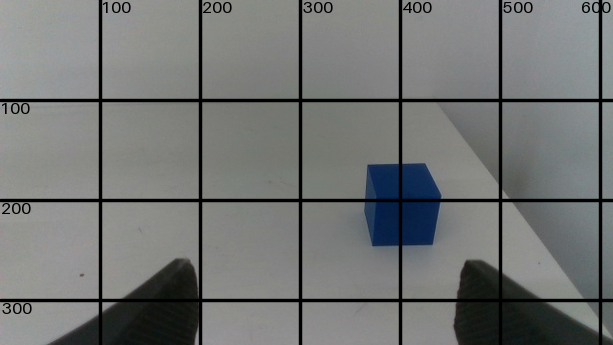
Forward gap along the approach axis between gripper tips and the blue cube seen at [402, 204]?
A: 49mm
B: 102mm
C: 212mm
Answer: C
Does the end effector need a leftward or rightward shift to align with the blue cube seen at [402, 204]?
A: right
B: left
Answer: A
